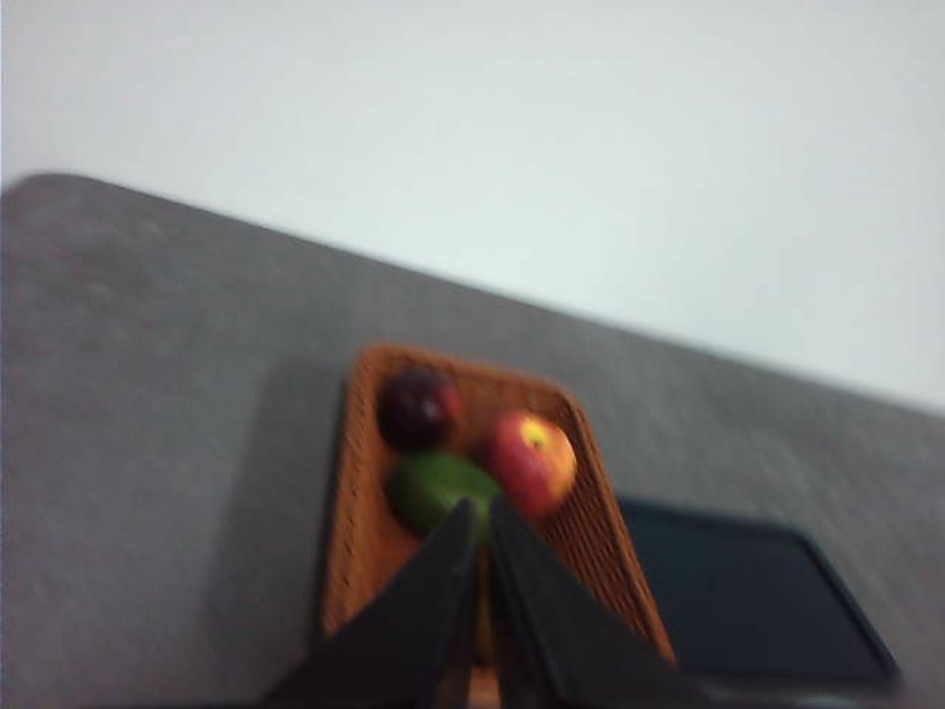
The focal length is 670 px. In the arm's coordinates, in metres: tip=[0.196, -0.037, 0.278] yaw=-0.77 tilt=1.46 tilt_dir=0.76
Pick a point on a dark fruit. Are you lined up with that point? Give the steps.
Dark fruit: at (420, 408)
Spot straight below the gripper: below the image
Error right in the image ≈ 0.012 m
Error up in the image ≈ 0.321 m
Image right, in the arm's axes = (cos(yaw), sin(yaw)) = (cos(-0.77), sin(-0.77)) = (0.718, -0.696)
Image up, in the arm's axes = (-sin(yaw), cos(yaw)) = (0.696, 0.718)
Move = error right * image right + error up * image up = 0.012 * (0.718, -0.696) + 0.321 * (0.696, 0.718) = (0.232, 0.222) m
Target = tip + move = (0.196, -0.037) + (0.232, 0.222) = (0.428, 0.185) m
Length of the move = sqrt(0.232^2 + 0.222^2) = 0.321 m
Lined up (within 0.02 m)? 0.321 >= 0.02, so no
